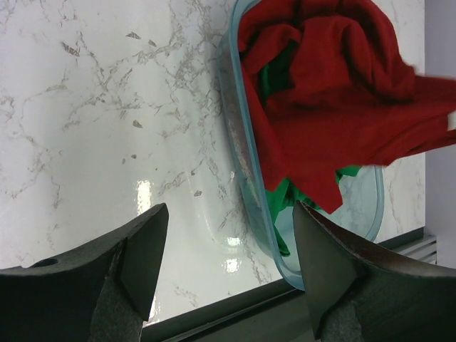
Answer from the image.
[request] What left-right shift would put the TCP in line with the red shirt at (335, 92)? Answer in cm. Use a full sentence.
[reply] Compared with the fingertips, the red shirt at (335, 92) sits off to the side by 13 centimetres right.
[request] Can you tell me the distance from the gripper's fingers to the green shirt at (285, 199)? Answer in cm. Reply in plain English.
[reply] Straight-line range from the fingertips to the green shirt at (285, 199): 23 centimetres.
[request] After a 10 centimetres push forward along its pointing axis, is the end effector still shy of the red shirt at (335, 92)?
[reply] Yes
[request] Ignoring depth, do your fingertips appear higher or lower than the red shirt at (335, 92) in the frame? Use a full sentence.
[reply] In the frame, the fingertips appear lower than the red shirt at (335, 92).
